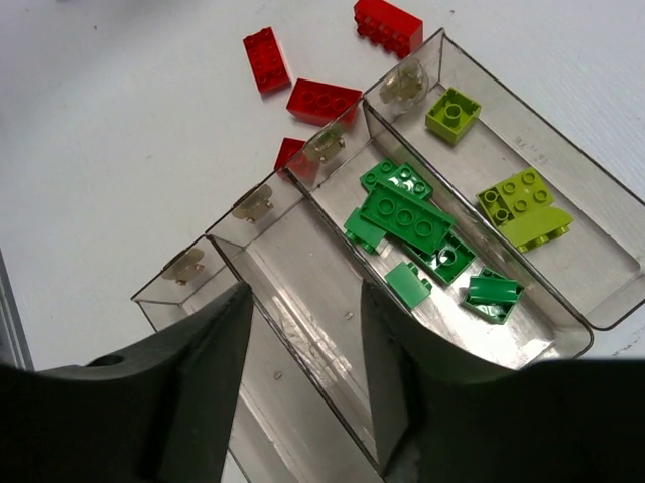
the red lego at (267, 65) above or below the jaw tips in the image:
above
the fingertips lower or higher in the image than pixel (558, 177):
lower
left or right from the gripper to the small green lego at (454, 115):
right
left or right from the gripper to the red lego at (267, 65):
left
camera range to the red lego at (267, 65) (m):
0.378
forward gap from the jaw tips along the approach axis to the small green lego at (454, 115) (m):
0.216
